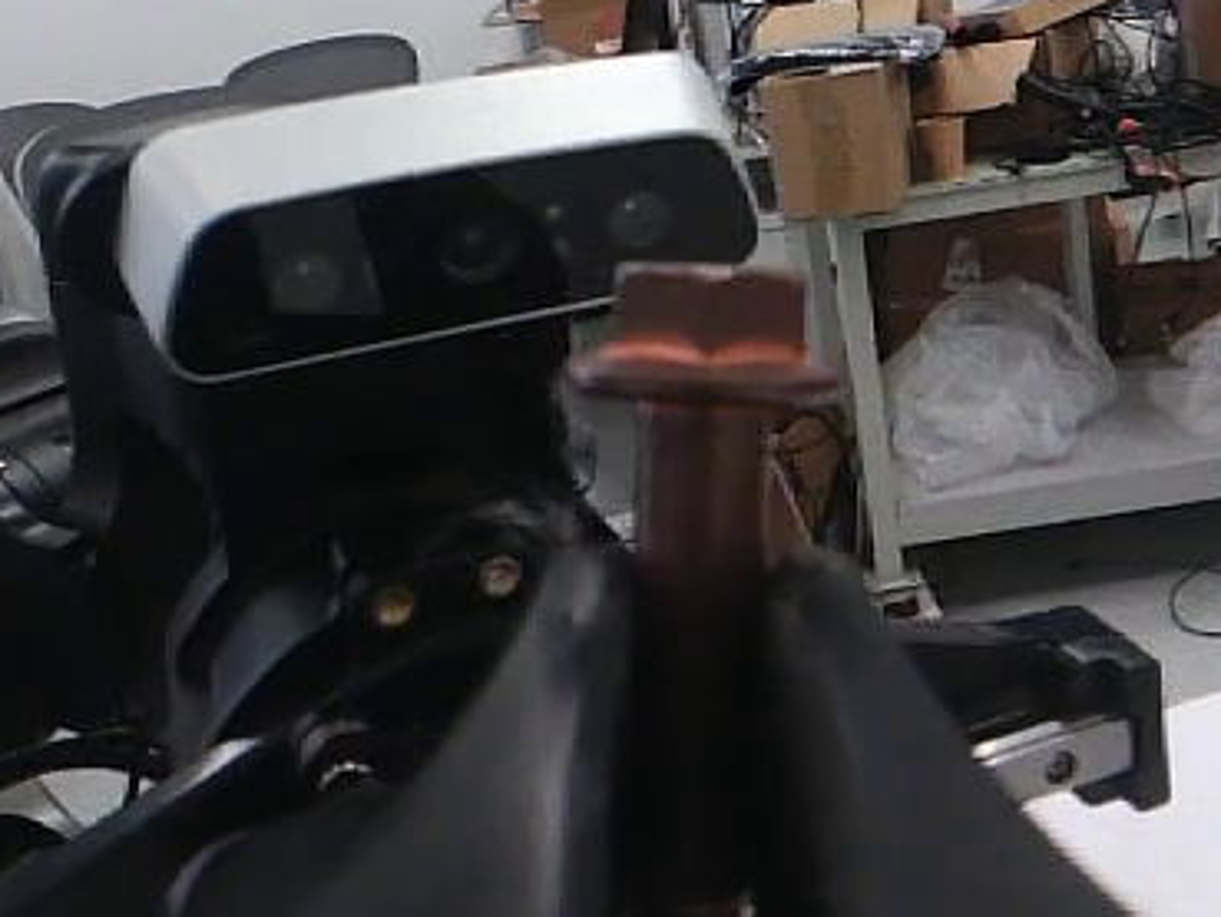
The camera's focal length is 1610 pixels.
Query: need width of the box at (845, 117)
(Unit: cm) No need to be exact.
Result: 19
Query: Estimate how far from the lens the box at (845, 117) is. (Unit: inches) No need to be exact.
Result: 88
